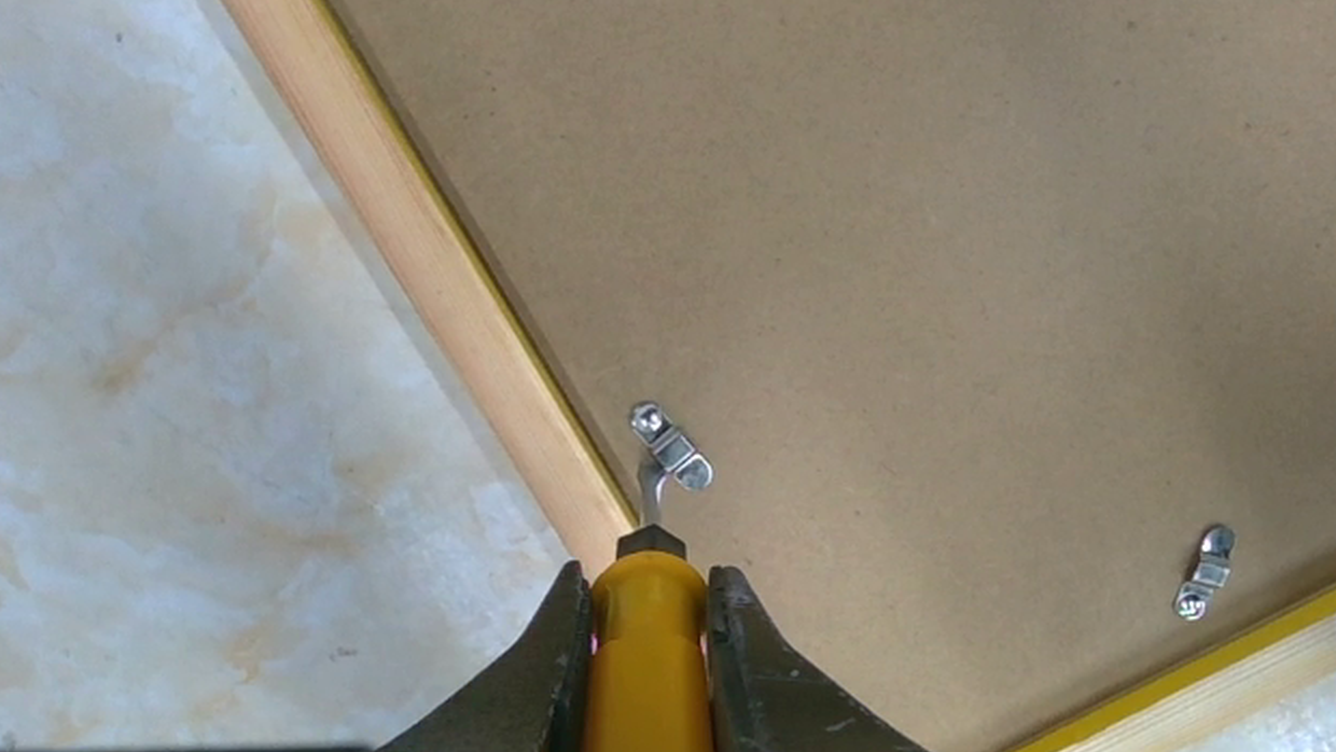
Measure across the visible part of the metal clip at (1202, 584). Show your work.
Physical span ≈ 2.4 cm
Edges: (1187, 618), (1228, 528)
Apparent span = √((1228 - 1187)² + (618 - 528)²) = 99 px
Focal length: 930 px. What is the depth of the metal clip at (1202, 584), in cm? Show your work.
Depth = focal length × physical span / apparent span = 930 × 2.4 / 99 = 22.5 cm
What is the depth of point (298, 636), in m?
0.226
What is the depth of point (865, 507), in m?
0.214
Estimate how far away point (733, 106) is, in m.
0.191
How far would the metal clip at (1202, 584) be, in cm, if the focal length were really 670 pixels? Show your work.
Depth = focal length × physical span / apparent span = 670 × 2.4 / 99 = 16.2 cm
